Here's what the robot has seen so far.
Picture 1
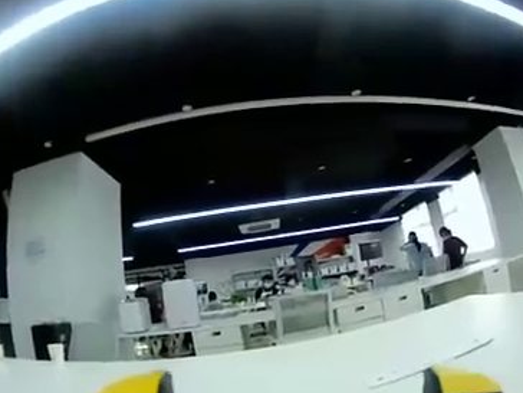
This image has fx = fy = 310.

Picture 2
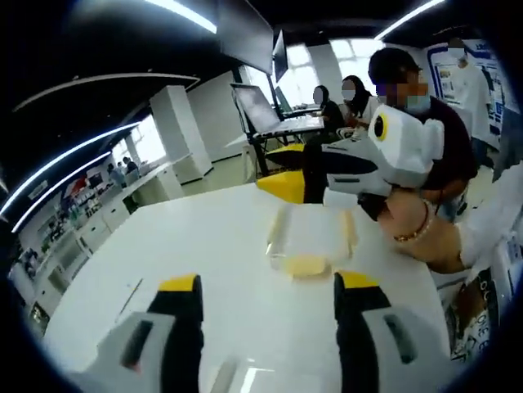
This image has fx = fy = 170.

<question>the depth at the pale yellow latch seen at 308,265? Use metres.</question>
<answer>0.25</answer>
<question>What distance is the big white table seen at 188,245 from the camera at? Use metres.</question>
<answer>0.39</answer>
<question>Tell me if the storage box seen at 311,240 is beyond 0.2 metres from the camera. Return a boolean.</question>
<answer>True</answer>
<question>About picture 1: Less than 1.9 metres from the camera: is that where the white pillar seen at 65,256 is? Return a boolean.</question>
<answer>False</answer>
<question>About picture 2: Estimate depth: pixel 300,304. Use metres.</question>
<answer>0.19</answer>
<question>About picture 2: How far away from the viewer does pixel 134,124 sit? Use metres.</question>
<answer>4.12</answer>
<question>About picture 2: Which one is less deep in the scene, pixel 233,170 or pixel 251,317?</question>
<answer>pixel 251,317</answer>
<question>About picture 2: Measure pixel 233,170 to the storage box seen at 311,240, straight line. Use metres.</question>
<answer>3.66</answer>
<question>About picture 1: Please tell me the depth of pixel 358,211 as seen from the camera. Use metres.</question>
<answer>5.16</answer>
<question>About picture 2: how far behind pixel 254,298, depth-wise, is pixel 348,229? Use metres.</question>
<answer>0.07</answer>
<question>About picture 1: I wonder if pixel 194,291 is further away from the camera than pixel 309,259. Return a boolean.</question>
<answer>False</answer>
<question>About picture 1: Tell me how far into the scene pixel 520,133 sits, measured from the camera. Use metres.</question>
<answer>3.41</answer>
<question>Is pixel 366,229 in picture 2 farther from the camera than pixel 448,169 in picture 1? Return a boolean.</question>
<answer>False</answer>
